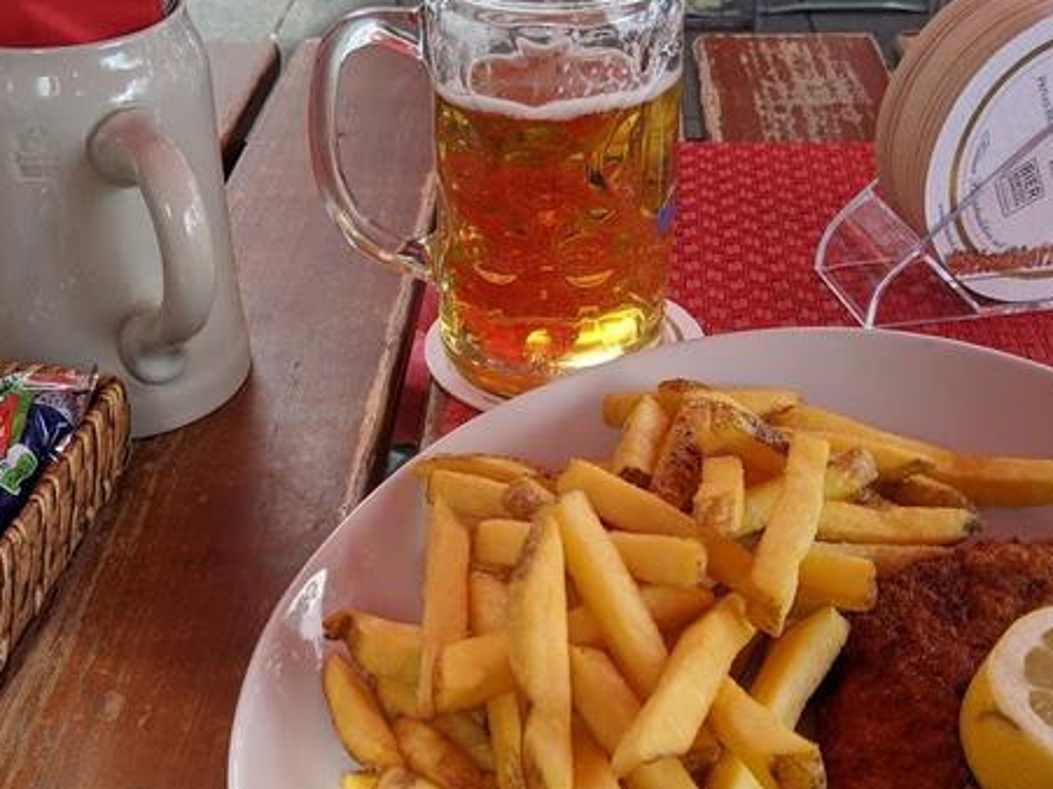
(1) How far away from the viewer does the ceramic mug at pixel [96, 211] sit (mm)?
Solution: 641 mm
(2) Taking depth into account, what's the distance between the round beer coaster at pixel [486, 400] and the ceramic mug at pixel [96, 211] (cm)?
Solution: 14.5 cm
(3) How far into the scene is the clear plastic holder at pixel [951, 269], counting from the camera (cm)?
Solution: 74.0 cm
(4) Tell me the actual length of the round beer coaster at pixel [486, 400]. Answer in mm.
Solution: 94 mm
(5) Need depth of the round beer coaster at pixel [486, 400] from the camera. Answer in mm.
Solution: 702 mm
